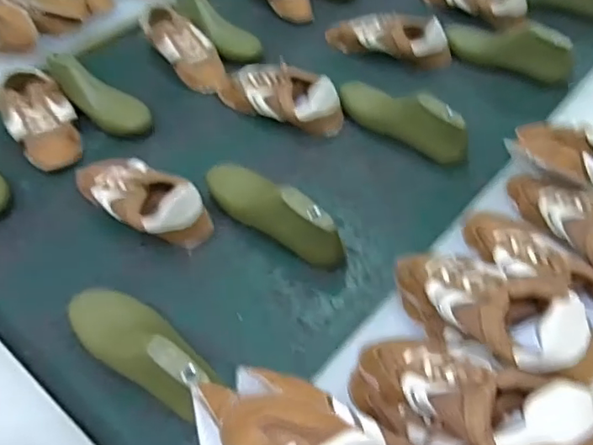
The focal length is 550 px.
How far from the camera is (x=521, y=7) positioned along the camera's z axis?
1.073 metres

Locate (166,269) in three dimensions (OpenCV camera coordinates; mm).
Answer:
(-180, 66, 799)

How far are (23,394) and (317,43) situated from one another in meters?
0.827

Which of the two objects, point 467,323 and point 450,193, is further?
point 450,193

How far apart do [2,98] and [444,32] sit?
2.624ft

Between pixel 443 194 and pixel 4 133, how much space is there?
0.763m

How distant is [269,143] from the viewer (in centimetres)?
95.8

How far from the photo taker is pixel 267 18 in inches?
49.27

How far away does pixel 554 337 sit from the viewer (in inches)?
18.75

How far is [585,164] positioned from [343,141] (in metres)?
0.402

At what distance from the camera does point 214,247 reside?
0.815 metres

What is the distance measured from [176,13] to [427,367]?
2.991 ft

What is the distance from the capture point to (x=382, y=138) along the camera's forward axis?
0.931 metres

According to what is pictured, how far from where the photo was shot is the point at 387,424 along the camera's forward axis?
1.751ft

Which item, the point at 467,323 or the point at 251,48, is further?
the point at 251,48

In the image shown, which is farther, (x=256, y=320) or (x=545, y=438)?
(x=256, y=320)

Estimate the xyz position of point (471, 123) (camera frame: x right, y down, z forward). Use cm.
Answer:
(30.3, -17.2, 93.4)

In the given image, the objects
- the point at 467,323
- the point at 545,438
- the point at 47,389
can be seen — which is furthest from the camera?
the point at 47,389

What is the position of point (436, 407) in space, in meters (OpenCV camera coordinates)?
(0.118, 0.155, 0.457)

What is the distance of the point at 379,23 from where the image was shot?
3.468 feet

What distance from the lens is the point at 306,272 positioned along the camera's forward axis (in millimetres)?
766

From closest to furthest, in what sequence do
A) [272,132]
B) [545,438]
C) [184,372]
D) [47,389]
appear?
[545,438], [184,372], [47,389], [272,132]

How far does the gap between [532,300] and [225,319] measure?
1.283ft
